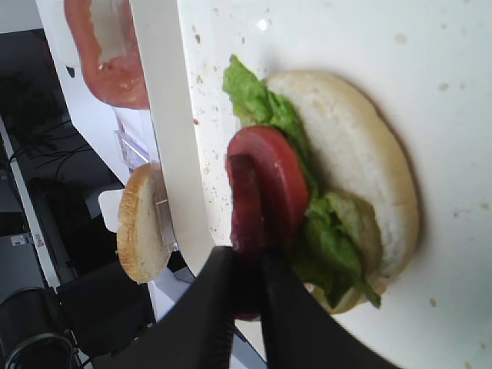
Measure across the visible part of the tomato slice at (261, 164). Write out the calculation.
Real size ~ 4.1 cm
Edges: (242, 129), (297, 227)
Apparent size = sqrt((297 - 242)**2 + (227 - 129)**2) = 112 px
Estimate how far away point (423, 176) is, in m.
0.114
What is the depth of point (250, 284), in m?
0.108
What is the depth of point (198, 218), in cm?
27.4
